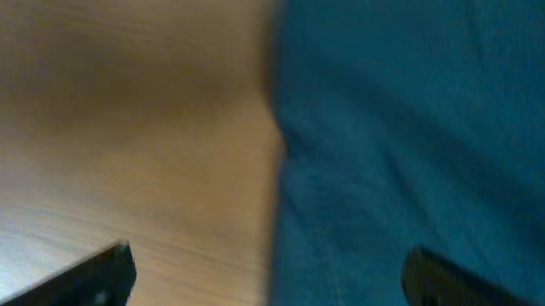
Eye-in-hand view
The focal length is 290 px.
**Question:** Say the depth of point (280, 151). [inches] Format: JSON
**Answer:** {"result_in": 8.8}

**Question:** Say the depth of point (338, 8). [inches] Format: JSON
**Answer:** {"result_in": 9.5}

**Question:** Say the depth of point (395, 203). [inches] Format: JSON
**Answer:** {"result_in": 8.8}

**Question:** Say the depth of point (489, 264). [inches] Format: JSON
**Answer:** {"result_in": 8.7}

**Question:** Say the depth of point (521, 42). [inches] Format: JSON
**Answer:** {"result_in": 9.6}

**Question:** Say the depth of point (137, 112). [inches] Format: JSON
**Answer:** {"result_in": 8.8}

